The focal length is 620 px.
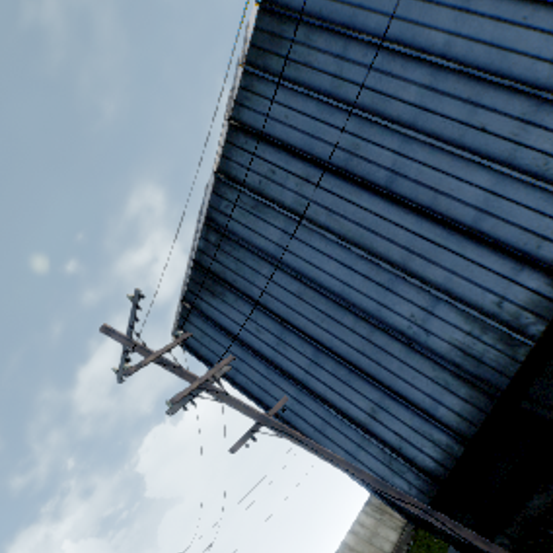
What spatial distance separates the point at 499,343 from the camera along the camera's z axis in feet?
48.4

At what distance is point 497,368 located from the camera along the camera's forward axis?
1485 cm

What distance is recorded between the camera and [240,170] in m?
18.4

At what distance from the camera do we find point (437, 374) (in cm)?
1570

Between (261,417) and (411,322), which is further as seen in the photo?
(411,322)

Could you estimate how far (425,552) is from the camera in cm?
2915

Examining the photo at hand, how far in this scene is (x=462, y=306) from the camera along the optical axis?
1502 centimetres

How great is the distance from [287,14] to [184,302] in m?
8.64

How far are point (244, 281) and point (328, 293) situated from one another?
287cm

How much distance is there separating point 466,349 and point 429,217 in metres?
3.13

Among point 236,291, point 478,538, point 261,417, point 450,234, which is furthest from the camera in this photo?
point 236,291

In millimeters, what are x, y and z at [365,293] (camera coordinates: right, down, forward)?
(2125, 550, 16553)

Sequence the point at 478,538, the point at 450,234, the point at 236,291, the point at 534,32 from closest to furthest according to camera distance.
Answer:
the point at 478,538
the point at 534,32
the point at 450,234
the point at 236,291

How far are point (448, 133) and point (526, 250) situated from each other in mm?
2983

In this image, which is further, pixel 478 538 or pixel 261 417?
pixel 261 417

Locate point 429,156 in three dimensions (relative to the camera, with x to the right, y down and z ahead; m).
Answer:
(3.20, -2.46, 15.18)

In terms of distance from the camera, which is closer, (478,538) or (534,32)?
(478,538)

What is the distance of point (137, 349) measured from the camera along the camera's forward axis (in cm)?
1242

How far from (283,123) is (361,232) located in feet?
11.7

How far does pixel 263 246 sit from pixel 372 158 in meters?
3.91

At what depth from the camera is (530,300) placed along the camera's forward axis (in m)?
14.3

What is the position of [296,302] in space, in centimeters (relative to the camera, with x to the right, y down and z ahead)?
(48, 84, 1783)

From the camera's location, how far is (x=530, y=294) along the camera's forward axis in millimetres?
14281
